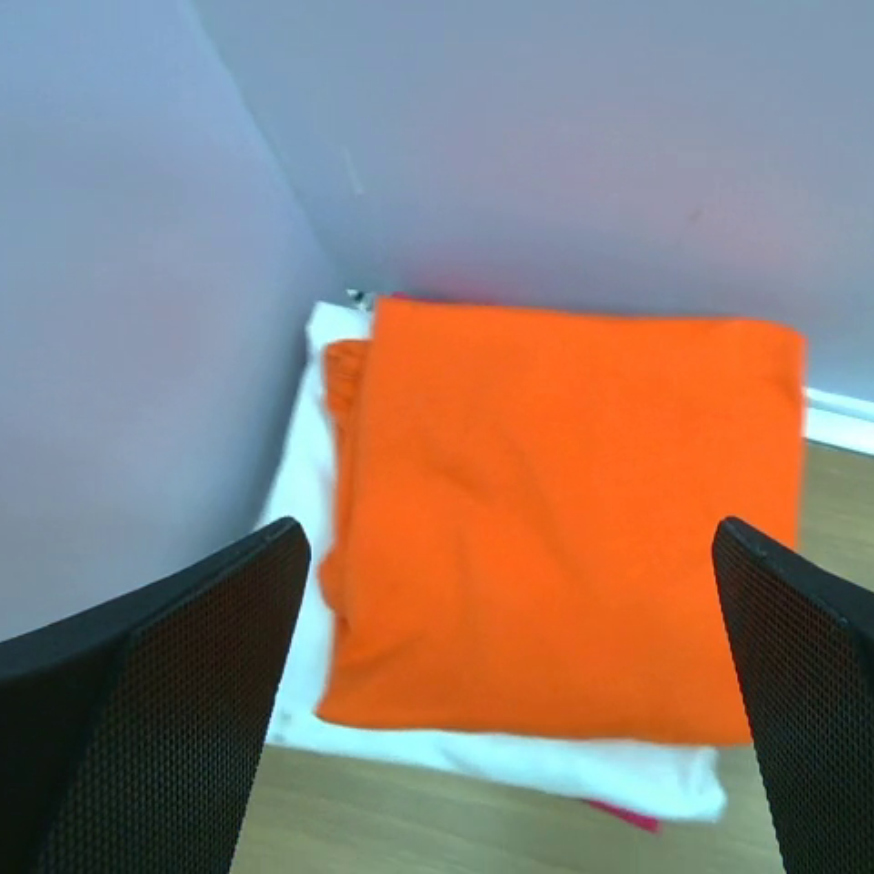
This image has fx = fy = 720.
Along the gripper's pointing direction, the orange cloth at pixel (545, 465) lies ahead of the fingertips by 140 millimeters.
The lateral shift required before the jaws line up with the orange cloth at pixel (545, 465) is 11 millimeters right.
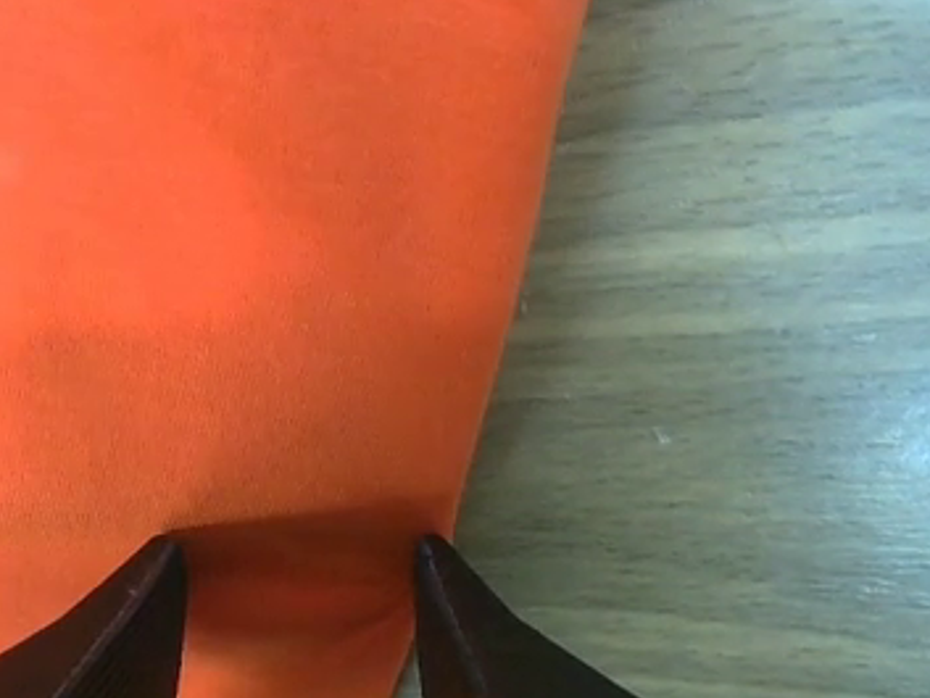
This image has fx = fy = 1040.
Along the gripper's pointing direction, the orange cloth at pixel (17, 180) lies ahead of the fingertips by 39 millimeters.
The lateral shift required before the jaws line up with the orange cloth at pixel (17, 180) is 38 millimeters left.
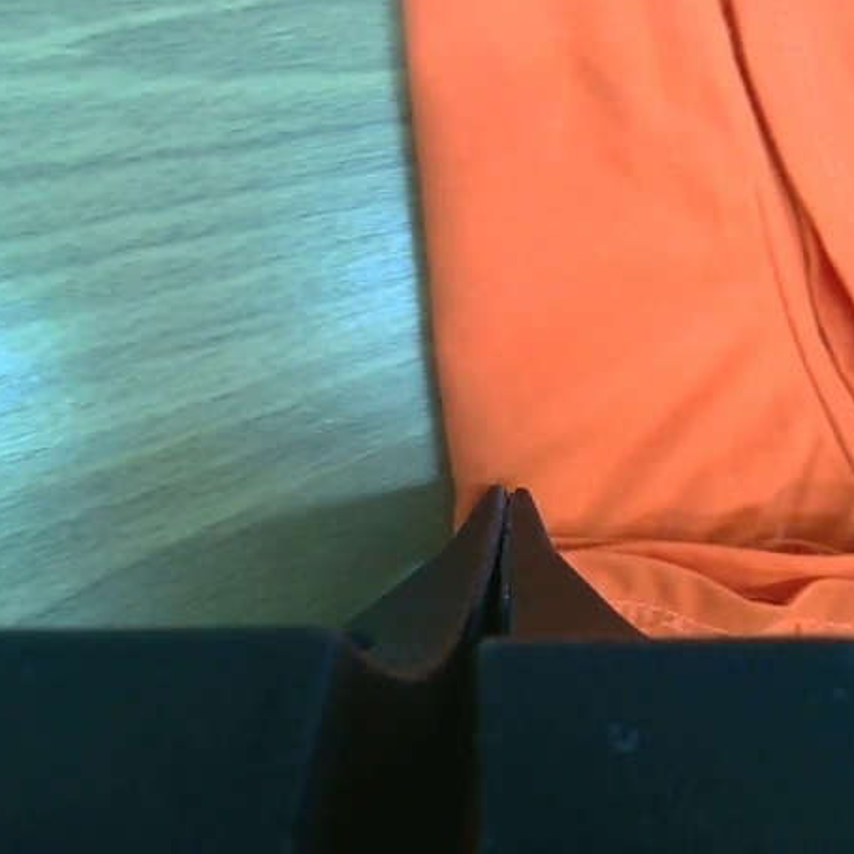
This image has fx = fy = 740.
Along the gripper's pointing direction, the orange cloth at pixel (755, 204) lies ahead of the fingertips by 66 millimeters.
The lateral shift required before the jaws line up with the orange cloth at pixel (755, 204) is 57 millimeters right.
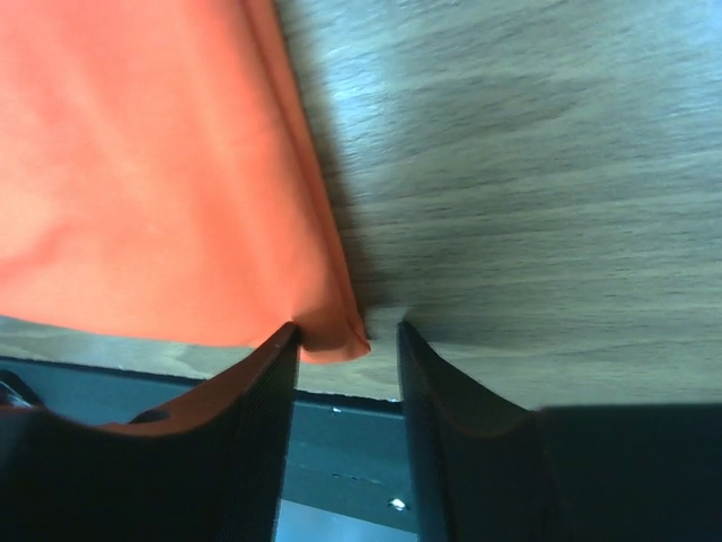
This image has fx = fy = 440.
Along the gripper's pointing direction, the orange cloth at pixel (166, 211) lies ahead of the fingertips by 29 millimeters.
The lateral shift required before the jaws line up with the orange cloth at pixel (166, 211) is 59 millimeters left.
